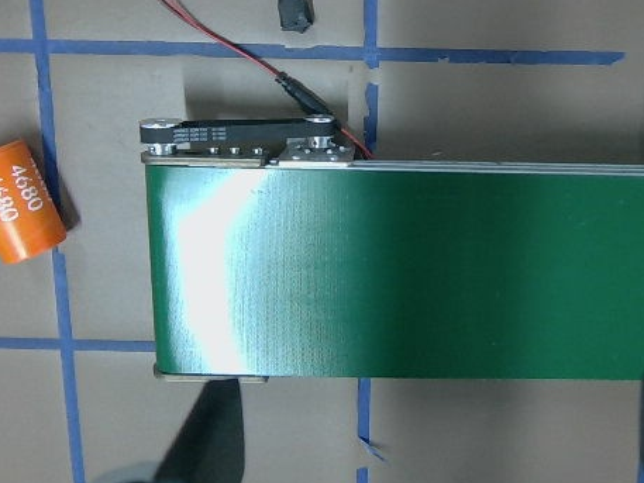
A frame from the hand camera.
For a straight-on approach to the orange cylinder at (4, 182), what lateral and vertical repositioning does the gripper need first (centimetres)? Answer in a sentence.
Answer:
To line the gripper up with the orange cylinder at (4, 182), it should move 28.0 cm to the left and 0.6 cm up.
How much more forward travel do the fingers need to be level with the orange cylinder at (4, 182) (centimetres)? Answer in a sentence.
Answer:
The axial distance from the jaws to the orange cylinder at (4, 182) is 29.4 cm.
